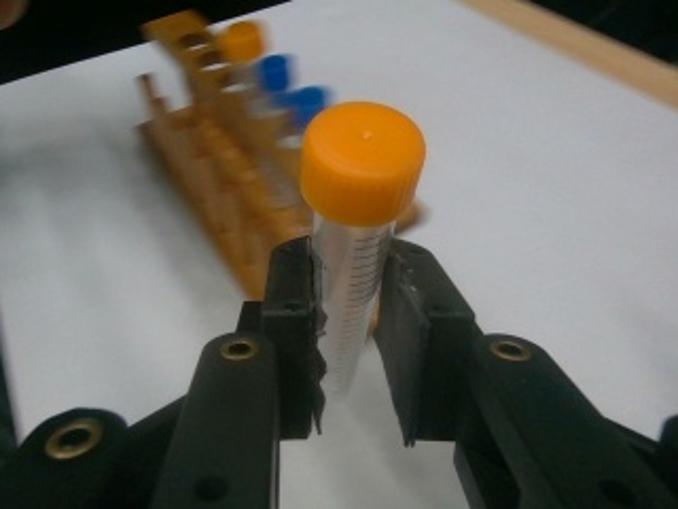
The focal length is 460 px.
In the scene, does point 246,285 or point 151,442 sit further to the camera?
point 246,285

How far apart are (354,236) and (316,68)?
387mm

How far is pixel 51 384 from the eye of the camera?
0.754 feet

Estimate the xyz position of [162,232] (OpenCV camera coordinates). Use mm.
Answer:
(-118, -15, 298)

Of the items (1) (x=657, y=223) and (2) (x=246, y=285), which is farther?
(1) (x=657, y=223)

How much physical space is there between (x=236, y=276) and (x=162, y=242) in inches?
2.69

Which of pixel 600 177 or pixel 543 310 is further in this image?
pixel 600 177

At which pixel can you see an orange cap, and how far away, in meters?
(361, 160), 0.068 meters

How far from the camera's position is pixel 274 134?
0.224 m

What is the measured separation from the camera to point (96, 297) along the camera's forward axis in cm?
26.4

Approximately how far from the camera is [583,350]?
250 millimetres

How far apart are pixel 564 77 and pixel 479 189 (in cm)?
17.6

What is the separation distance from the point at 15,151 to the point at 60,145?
3.5 centimetres

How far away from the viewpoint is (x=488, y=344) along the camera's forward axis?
0.074 metres

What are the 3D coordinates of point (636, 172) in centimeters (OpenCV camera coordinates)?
(20.8, -5.7, 33.9)

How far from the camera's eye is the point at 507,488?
69 millimetres

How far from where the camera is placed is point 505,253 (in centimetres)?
29.1

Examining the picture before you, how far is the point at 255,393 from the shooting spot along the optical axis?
0.060 meters
